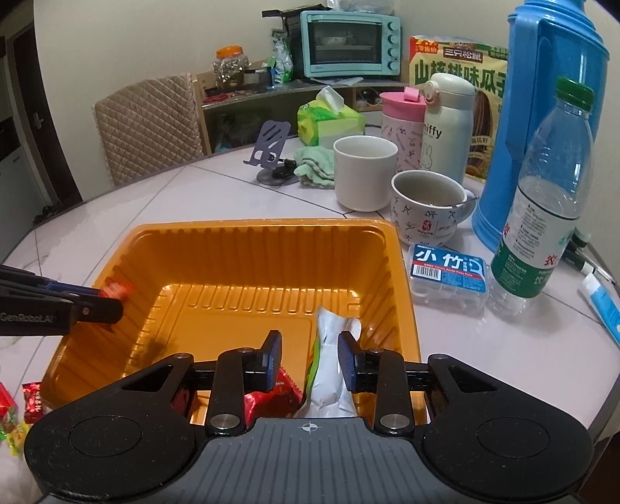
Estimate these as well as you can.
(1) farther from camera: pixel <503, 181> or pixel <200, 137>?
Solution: Ranking pixel <503, 181> and pixel <200, 137> by depth, the farther comes out as pixel <200, 137>.
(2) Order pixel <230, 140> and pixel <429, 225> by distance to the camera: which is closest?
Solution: Out of pixel <230, 140> and pixel <429, 225>, closest to the camera is pixel <429, 225>.
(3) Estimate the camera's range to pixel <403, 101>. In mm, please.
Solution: The image puts pixel <403, 101> at a depth of 343 millimetres.
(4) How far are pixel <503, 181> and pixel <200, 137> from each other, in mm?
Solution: The distance separating pixel <503, 181> and pixel <200, 137> is roughly 1087 millimetres.
